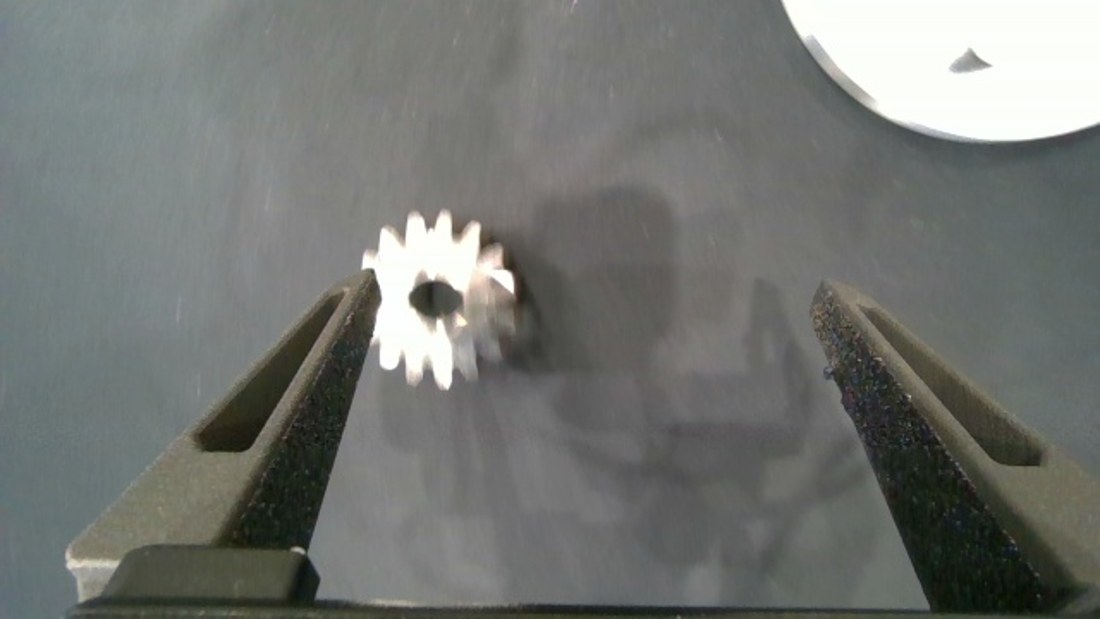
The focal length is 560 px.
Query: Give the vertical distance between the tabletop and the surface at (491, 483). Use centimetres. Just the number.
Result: 0.0
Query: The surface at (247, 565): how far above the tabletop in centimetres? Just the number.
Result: 11.4
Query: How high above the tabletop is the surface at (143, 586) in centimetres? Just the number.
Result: 11.7
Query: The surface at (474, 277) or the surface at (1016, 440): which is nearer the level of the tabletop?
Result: surface at (474, 277)
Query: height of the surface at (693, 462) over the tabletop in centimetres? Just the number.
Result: 0.0
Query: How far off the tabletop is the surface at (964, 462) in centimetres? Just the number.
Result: 9.7
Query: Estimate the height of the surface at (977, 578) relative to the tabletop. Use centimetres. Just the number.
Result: 10.2
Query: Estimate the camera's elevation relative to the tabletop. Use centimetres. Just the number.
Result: 16.9
